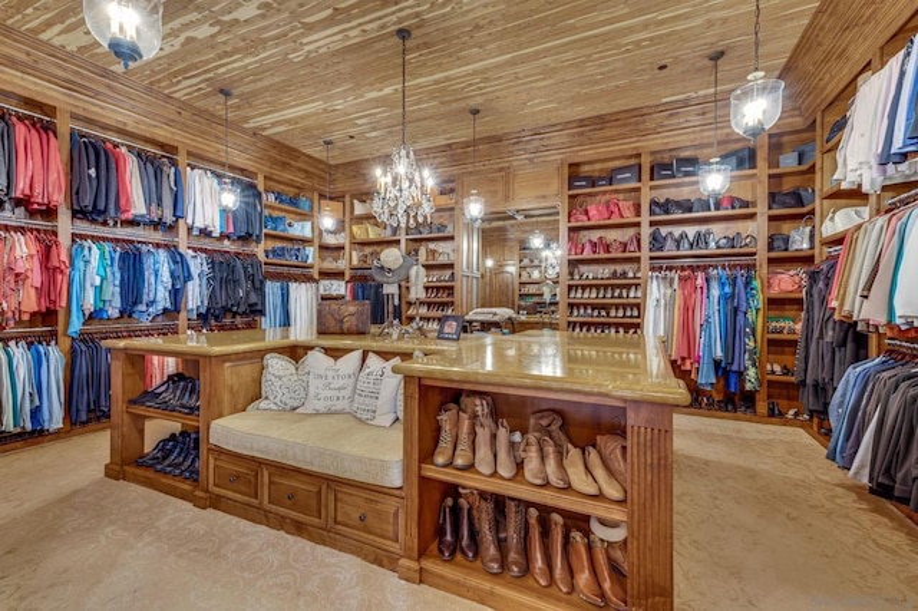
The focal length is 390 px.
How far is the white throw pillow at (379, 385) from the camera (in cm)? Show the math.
Opposite edges: (395, 357), (382, 426)
True size ~ 36.9 cm
Size in the image = sqrt((395 - 382)**2 + (426 - 357)**2) = 70 px
Distance from the camera = focal length * true size / size in the image = 390 * 36.9 / 70 = 205.6 cm
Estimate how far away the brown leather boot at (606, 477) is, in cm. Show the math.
Opposite edges: (585, 447), (622, 501)
True size ~ 22.5 cm
Size in the image = sqrt((622 - 585)**2 + (501 - 447)**2) = 65 px
Distance from the camera = focal length * true size / size in the image = 390 * 22.5 / 65 = 135.0 cm
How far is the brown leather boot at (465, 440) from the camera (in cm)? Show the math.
Opposite edges: (468, 413), (461, 469)
True size ~ 23.0 cm
Size in the image = sqrt((468 - 461)**2 + (469 - 413)**2) = 56 px
Distance from the camera = focal length * true size / size in the image = 390 * 23.0 / 56 = 160.2 cm
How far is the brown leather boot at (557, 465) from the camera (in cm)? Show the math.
Opposite edges: (547, 436), (559, 488)
True size ~ 19.4 cm
Size in the image = sqrt((559 - 547)**2 + (488 - 436)**2) = 53 px
Distance from the camera = focal length * true size / size in the image = 390 * 19.4 / 53 = 142.8 cm
